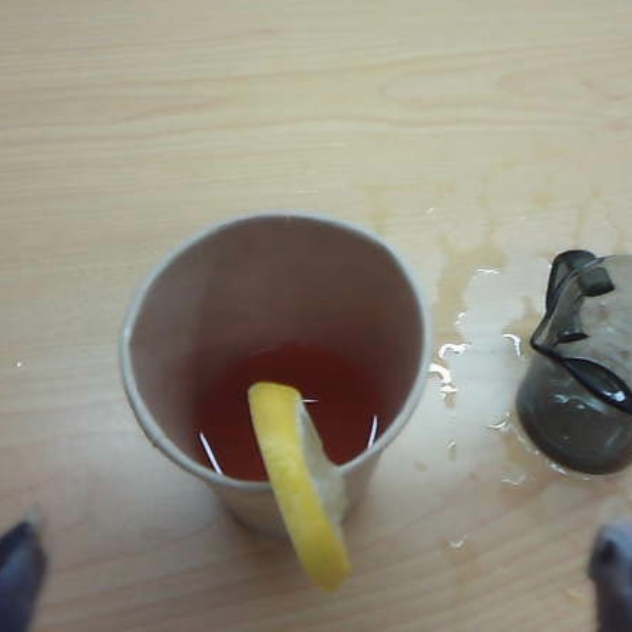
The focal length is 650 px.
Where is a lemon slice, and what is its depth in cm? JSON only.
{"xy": [298, 483], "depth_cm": 12.0}
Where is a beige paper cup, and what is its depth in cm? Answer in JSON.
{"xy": [178, 304], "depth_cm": 17.0}
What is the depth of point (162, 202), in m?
0.295
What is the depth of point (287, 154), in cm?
31.8
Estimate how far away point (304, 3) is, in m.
0.388
